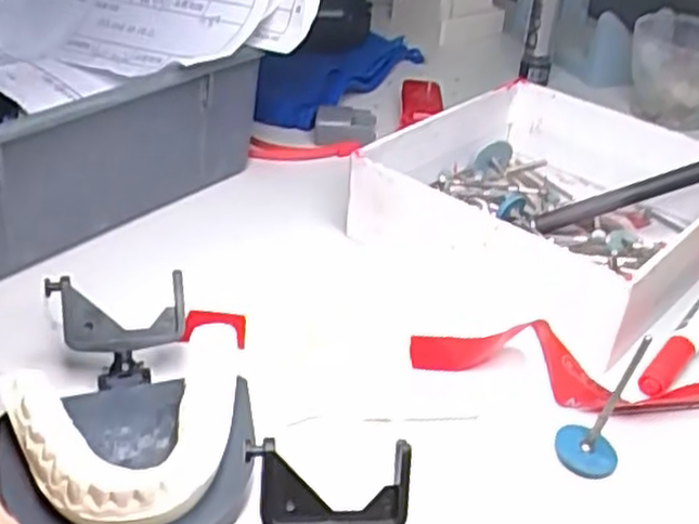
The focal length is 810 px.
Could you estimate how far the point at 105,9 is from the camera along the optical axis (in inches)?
14.73

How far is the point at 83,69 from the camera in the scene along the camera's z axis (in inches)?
13.84

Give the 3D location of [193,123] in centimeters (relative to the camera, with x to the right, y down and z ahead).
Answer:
(-6.7, -5.9, 34.8)

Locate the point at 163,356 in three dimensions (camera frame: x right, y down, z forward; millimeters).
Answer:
(-64, 32, 279)

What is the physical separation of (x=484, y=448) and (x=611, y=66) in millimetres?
323

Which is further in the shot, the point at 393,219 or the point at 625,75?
the point at 625,75

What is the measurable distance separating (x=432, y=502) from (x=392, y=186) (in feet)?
0.453

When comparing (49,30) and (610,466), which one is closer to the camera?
(610,466)

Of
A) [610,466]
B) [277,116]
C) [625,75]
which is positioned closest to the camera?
[610,466]

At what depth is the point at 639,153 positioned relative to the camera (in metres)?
0.375

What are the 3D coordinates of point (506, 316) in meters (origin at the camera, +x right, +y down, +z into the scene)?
(0.056, 0.019, 0.287)

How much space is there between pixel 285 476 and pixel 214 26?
21.1cm

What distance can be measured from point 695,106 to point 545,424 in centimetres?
26.5

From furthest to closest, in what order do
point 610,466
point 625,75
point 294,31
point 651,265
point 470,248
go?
point 625,75, point 294,31, point 470,248, point 651,265, point 610,466

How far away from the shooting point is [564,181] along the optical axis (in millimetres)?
395

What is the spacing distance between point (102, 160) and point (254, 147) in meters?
0.099

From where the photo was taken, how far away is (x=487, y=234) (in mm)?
295

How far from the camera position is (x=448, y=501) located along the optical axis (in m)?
0.233

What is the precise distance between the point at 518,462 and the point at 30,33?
29.1 cm

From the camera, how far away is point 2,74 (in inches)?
13.77

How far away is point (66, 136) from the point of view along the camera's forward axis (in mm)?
293

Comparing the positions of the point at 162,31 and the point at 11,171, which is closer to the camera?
the point at 11,171

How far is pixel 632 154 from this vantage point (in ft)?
1.241
